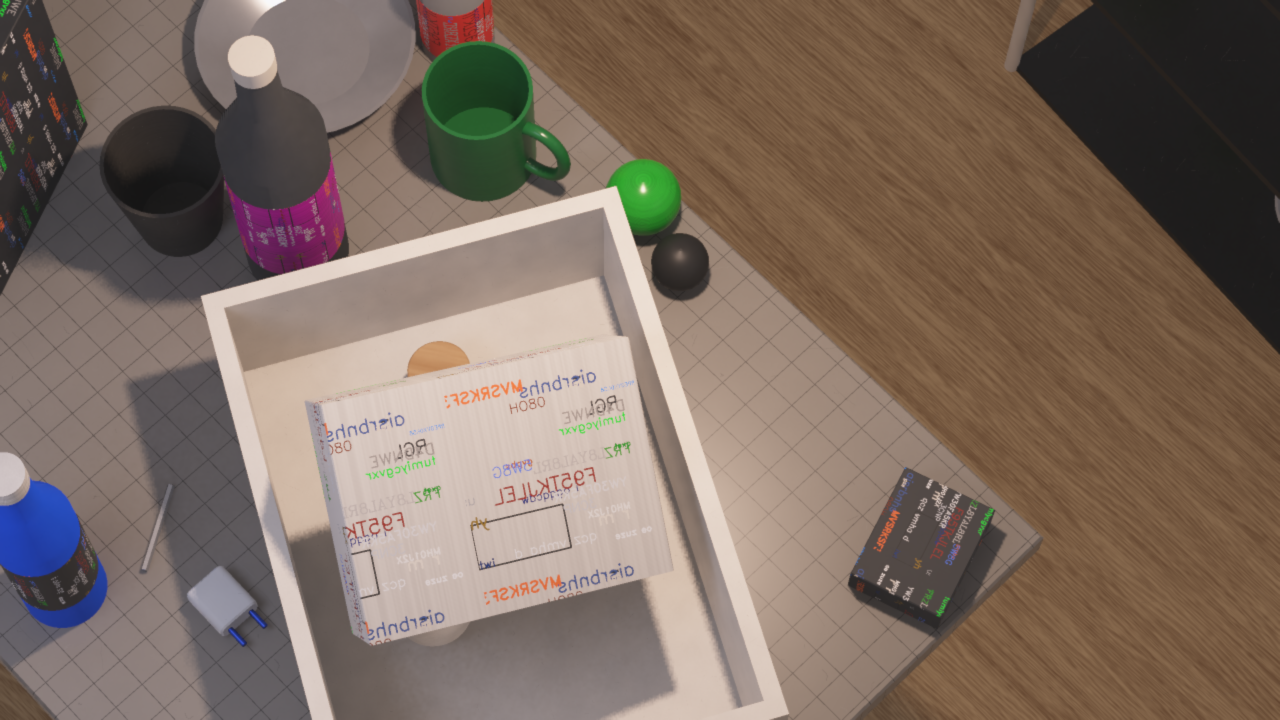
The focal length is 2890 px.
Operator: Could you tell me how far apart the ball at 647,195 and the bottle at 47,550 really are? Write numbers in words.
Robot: Fifty-one centimetres
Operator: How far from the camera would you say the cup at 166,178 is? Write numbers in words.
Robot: Two hundred sixteen centimetres
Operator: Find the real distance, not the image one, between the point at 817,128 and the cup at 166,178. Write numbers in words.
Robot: One hundred twenty-one centimetres
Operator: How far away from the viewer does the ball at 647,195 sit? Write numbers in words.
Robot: Two hundred eleven centimetres
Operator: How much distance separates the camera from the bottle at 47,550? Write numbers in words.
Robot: One hundred ninety-one centimetres
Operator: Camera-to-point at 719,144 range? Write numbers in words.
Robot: Three hundred twenty-two centimetres
